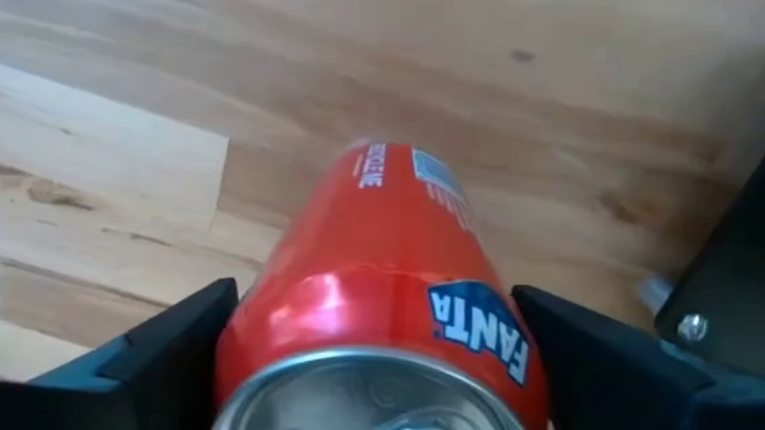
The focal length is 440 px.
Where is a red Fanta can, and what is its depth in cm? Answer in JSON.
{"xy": [379, 369], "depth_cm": 6.7}
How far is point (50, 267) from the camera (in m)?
0.212
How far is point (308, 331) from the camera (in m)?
0.069
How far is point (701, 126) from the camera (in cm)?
15.7
